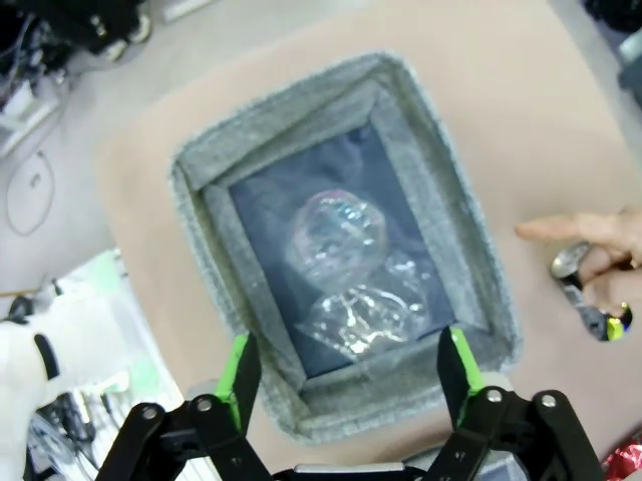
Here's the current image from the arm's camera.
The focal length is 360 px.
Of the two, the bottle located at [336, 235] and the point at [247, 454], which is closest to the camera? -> The point at [247, 454]
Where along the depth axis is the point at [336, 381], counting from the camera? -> 350 mm
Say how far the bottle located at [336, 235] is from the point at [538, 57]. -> 317 mm
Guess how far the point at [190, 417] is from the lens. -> 102 mm
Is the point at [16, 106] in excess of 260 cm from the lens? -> Nope
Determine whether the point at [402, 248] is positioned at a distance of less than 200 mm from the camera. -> Nope
